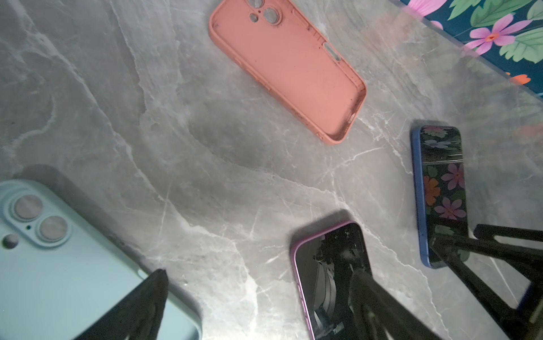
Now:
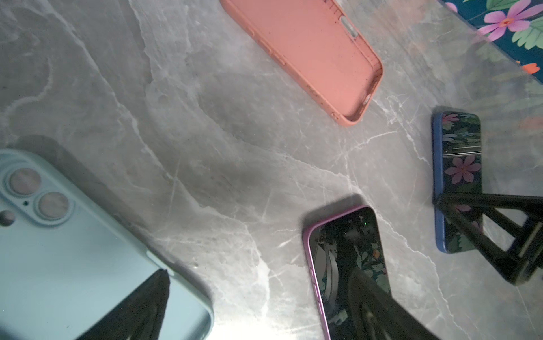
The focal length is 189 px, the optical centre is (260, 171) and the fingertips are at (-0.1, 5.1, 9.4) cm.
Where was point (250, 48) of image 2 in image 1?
[237, 76]
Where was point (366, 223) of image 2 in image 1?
[353, 238]
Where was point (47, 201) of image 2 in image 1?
[48, 225]
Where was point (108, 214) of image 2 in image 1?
[103, 236]
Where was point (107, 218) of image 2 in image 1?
[102, 239]
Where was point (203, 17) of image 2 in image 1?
[193, 50]
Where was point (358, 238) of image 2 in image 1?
[345, 252]
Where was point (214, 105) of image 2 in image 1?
[204, 130]
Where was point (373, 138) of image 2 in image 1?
[359, 155]
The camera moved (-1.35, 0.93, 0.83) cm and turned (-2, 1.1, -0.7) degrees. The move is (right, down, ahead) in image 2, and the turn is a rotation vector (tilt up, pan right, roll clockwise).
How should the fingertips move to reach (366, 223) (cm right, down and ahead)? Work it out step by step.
Match in image 1: (353, 238)
Lens distortion: small
Without the rotation = (353, 238) rotated by (2, -1.1, 0.7) degrees = (347, 231)
Shift in x = 347 − 366 = -19 px
Pixels from centre = 347 − 260 = 87 px
Depth = (focal length × move right − pixels from centre × move ahead) / shift = (189 × (-1.35) − 87 × 0.83) / (-19) = (-255.15 − 72.21) / (-19) = -327.36 / (-19) = 17.2 cm
Right of the camera ≈ 9.7 cm
Down from the camera ≈ 4.4 cm
Offset = (right, down, depth) − fingertips = (9.7, 4.4, 17.2) − (-0.1, 5.1, 9.4) = (9.8, -0.7, 7.8) cm
Between the fingers? no
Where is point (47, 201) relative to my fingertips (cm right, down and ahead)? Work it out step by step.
Match in image 1: (48, 225)
Lens distortion: small, but non-square pixels can throw off triangulation
Estimated depth ≈ 10.6 cm
Right of the camera = (x − centre x) × depth / focal length = (47 − 260) × 10.6 / 189 = -11.9 cm
Down from the camera = (y − centre y) × depth / focal length = (201 − 171) × 10.6 / 189 = 1.7 cm
Offset = (right, down, depth) − fingertips = (-11.9, 1.7, 10.6) − (-0.1, 5.1, 9.4) = (-11.8, -3.4, 1.2) cm
Between the fingers? no
